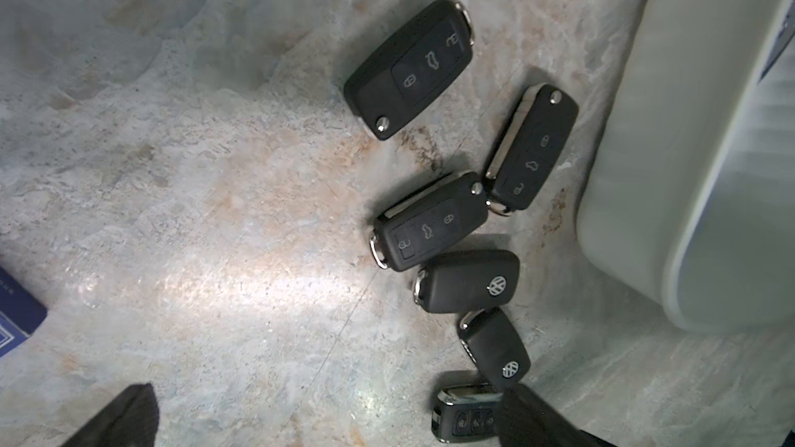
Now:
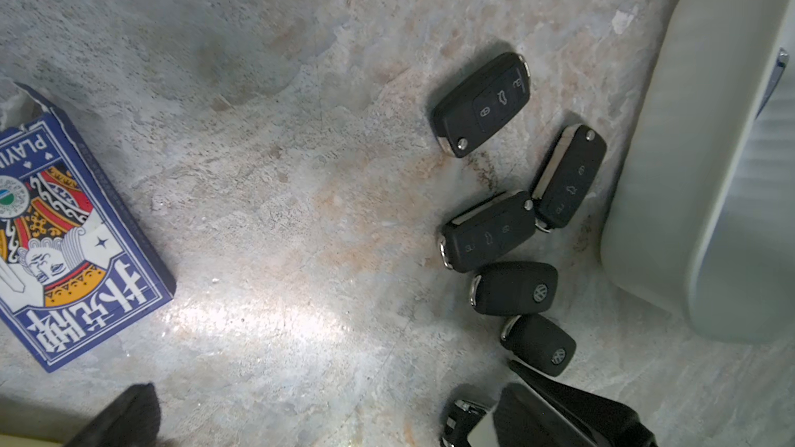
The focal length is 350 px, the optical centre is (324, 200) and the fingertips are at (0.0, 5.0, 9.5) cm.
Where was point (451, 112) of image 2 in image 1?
[365, 86]
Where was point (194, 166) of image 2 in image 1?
[42, 179]
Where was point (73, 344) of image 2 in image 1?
out of view
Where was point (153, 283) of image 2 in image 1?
out of view
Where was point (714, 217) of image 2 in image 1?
[699, 208]
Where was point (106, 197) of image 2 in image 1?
out of view
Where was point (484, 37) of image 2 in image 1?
out of view
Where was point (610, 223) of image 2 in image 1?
[587, 197]
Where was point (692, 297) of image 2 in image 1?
[672, 297]
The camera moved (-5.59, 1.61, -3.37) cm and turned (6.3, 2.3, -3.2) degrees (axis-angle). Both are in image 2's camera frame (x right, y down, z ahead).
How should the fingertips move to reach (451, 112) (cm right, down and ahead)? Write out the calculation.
Same point in image 1: (365, 86)
Lens distortion: small
Corrected for the turn = (365, 86) rotated by (-6.3, -2.3, 3.2) degrees = (355, 130)
Disparity in x = 355 − 451 = -96 px
Pixels from centre = 355 − 324 = 31 px
Depth = (focal length × move right − pixels from centre × move ahead) ÷ disparity = (350 × (-5.59) − 31 × (-3.37)) ÷ (-96) = (-1956.5 − (-104.47)) ÷ (-96) = -1852.03 ÷ (-96) = 19.3 cm
Right of the camera ≈ 7.1 cm
Down from the camera ≈ -4.5 cm
From the fingertips = (right, down, depth) − fingertips = (7.1, -4.5, 19.3) − (0.0, 5.0, 9.5) = (7.1, -9.5, 9.8) cm
Is that point where the fingertips would close? no
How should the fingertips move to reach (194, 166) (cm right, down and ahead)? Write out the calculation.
Same point in image 1: (42, 179)
Lens distortion: small
Corrected for the turn = (42, 179) rotated by (-6.3, -2.3, 3.2) degrees = (20, 201)
Disparity in x = 20 − 194 = -174 px
Pixels from centre = 20 − 324 = -304 px
Depth = (focal length × move right − pixels from centre × move ahead) ÷ disparity = (350 × (-5.59) − (-304) × (-3.37)) ÷ (-174) = (-1956.5 − 1024.48) ÷ (-174) = -2980.98 ÷ (-174) = 17.1 cm
Right of the camera ≈ -6.3 cm
Down from the camera ≈ -1.5 cm
From the fingertips = (right, down, depth) − fingertips = (-6.3, -1.5, 17.1) − (0.0, 5.0, 9.5) = (-6.3, -6.5, 7.6) cm
Is that point where the fingertips would close? no
